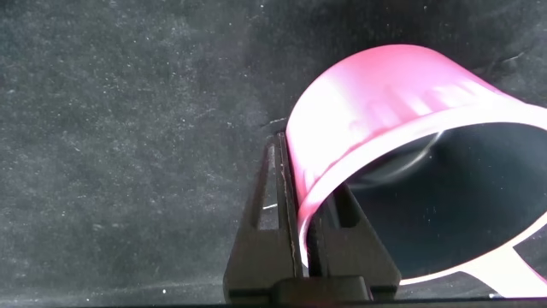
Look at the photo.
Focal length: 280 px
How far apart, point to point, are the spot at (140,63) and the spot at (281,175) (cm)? 6.8 centimeters
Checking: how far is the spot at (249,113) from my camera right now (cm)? 12.0 centimeters
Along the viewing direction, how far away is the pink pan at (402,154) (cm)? 11.4 centimeters
